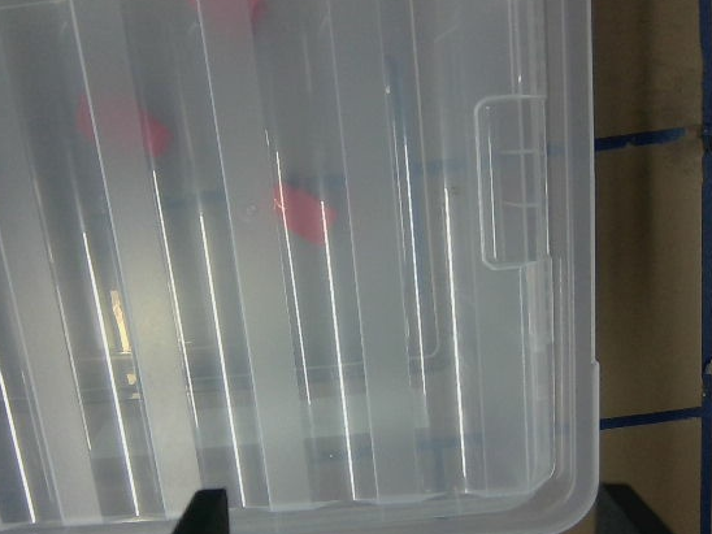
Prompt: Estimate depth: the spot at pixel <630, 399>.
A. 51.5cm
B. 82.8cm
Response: A

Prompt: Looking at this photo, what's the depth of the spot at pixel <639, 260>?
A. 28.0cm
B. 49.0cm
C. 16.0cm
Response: B

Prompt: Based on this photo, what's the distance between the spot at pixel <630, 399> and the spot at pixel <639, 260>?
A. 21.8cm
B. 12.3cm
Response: B

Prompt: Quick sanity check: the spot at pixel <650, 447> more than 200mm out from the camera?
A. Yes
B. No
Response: A

